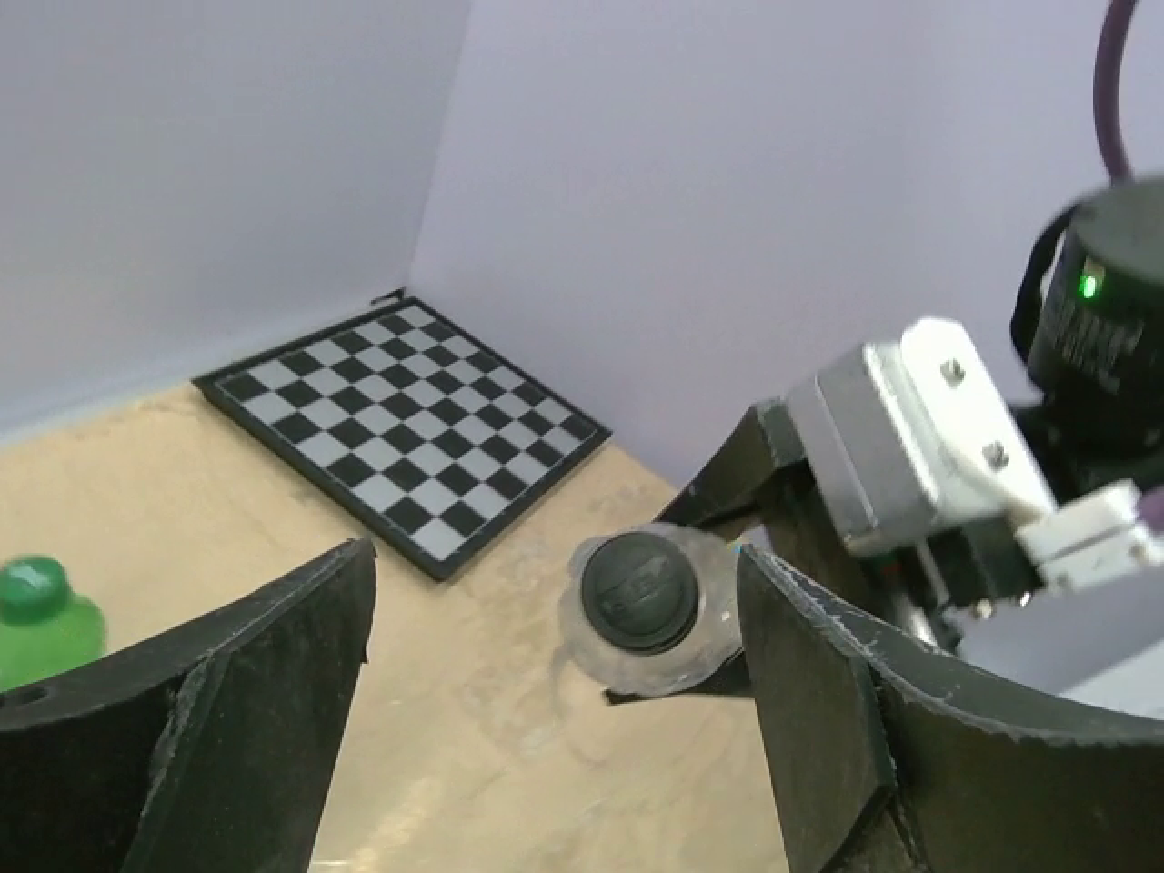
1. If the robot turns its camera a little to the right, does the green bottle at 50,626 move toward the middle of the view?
no
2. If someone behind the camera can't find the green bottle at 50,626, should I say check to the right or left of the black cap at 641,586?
left
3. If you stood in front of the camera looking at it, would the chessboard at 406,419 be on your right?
yes
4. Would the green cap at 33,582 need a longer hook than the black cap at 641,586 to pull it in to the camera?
yes
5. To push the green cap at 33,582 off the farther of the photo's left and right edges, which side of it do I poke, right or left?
left
